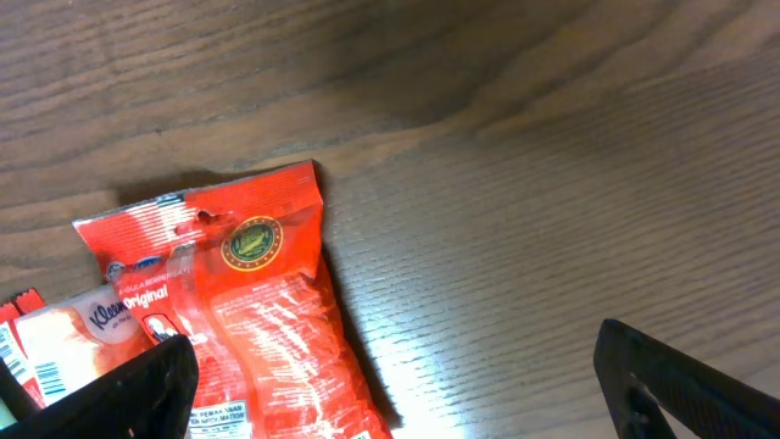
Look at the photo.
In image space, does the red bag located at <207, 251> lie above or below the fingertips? above
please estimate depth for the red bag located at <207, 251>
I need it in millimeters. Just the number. 182
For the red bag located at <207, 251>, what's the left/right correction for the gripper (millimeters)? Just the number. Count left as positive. 83
